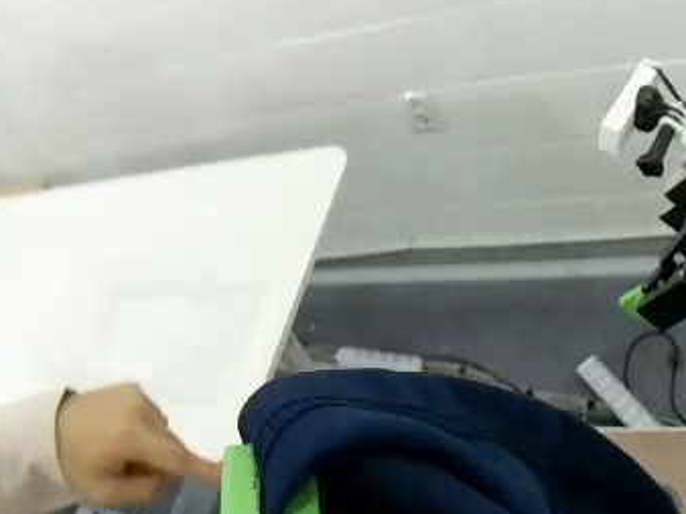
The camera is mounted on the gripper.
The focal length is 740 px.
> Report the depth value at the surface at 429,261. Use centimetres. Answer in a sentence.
The surface at 429,261 has a depth from the camera of 218.2 cm.
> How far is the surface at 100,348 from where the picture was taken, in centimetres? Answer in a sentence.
The surface at 100,348 appears at a camera distance of 116.4 cm.
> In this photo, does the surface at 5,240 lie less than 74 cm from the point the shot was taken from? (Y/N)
N
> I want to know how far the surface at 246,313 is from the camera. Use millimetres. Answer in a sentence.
From where the picture was taken, the surface at 246,313 is about 1087 mm away.
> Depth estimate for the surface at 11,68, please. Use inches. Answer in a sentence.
The surface at 11,68 has a depth from the camera of 79.6 in.
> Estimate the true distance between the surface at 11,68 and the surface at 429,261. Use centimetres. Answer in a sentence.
Measured in 3D, the distance from the surface at 11,68 to the surface at 429,261 is 139.1 cm.
